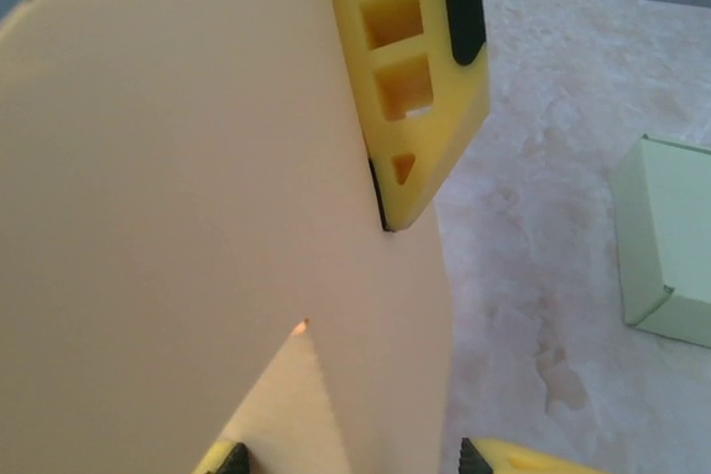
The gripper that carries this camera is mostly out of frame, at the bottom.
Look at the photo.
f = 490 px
Figure out whether the pale green box at pixel (680, 194) lies left or right of the hand. Tell me briefly. Answer: Hmm, right.
The pale green box at pixel (680, 194): still ahead of the fingertips after they advance 100 millimetres in the direction they face? Answer: Yep
